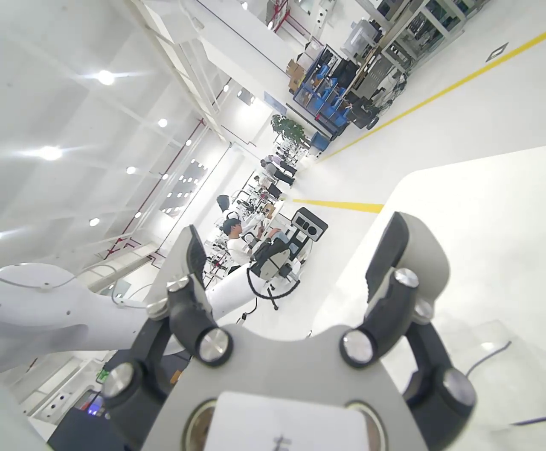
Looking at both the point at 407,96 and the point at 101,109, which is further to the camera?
the point at 101,109

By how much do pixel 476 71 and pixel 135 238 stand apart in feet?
31.150

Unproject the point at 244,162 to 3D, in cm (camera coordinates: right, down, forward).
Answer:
(-171.2, -182.9, 725.6)

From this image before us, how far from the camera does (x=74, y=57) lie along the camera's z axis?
336.5 centimetres

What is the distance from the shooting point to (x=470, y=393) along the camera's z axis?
5.6 cm

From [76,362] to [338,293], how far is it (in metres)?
6.752

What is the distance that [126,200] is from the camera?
608.9 centimetres

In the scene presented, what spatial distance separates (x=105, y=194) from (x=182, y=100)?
3.669 m

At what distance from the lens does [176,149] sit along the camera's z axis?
6995 millimetres

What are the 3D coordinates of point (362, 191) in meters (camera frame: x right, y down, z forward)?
(0.922, -0.238, 2.397)

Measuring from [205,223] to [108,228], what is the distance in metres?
2.874

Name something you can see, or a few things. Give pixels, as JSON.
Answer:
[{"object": "clear tray", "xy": [497, 337]}]

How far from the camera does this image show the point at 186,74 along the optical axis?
17.375ft

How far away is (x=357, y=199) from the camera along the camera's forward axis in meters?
2.395

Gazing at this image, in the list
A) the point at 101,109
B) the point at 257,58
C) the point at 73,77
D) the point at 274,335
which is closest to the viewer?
the point at 274,335

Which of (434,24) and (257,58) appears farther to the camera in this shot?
(257,58)

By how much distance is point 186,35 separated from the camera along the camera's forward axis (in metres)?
4.519

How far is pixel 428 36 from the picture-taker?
3.177 m
